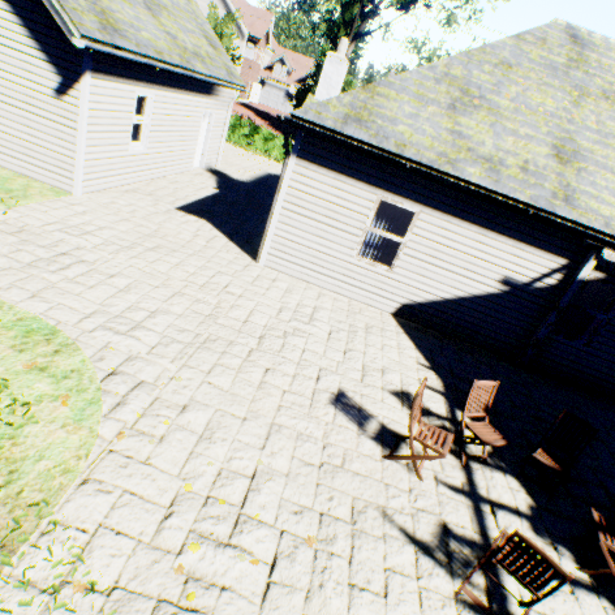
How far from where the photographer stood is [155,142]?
13.3 metres

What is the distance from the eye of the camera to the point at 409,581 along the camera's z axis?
4146mm

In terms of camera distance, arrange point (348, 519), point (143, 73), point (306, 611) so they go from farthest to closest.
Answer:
point (143, 73)
point (348, 519)
point (306, 611)

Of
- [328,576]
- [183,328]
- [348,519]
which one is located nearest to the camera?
[328,576]

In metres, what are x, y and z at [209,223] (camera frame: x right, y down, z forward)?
(-2.80, -2.36, 11.89)

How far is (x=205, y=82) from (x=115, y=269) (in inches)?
408

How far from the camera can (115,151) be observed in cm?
1134

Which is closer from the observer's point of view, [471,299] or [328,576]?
[328,576]

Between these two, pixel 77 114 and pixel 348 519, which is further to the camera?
pixel 77 114

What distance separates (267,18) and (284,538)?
64574 millimetres

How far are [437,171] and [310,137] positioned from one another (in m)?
2.77

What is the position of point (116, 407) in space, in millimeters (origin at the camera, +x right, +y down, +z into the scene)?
(-2272, 1190, 4912)

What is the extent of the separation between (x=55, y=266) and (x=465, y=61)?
10242 millimetres

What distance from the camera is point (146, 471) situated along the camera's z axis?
4292mm

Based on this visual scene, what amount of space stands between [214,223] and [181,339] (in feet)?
20.5

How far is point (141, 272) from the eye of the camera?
26.3 ft

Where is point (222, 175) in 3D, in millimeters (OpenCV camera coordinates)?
(-3655, -5612, 17990)

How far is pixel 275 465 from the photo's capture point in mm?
4916

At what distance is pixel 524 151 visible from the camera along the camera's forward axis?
9.33 m

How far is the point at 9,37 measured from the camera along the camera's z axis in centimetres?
929

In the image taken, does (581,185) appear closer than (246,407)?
No

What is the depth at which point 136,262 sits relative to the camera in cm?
834

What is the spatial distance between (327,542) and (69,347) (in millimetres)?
4114
